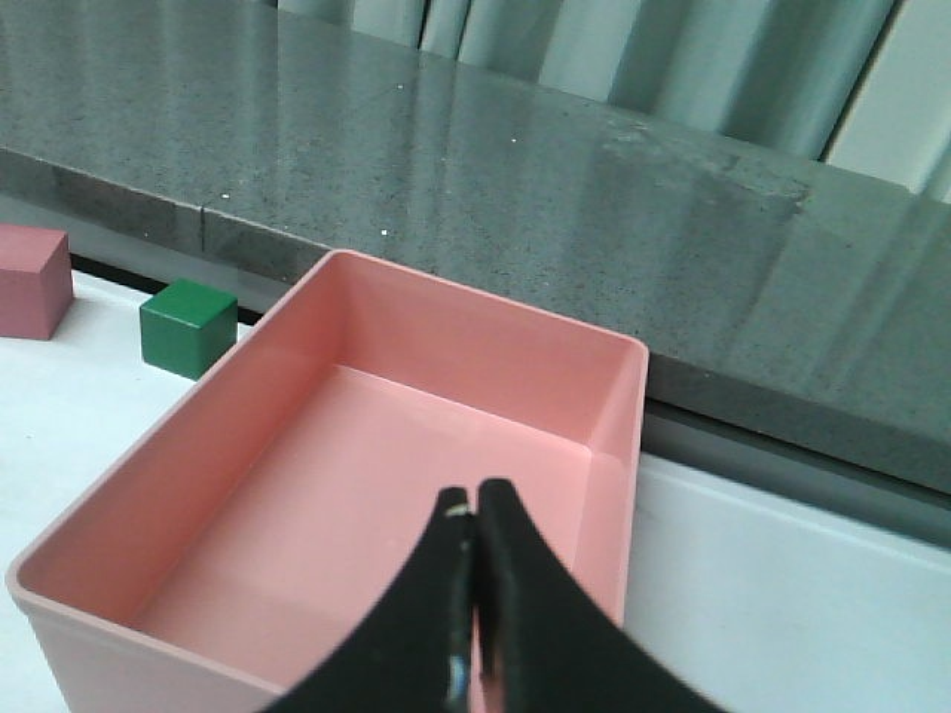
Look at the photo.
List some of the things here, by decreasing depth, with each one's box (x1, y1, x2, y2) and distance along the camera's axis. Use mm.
1. pink block: [0, 224, 73, 340]; 512 mm
2. green block: [140, 279, 238, 379]; 507 mm
3. pink plastic bin: [7, 251, 648, 713]; 409 mm

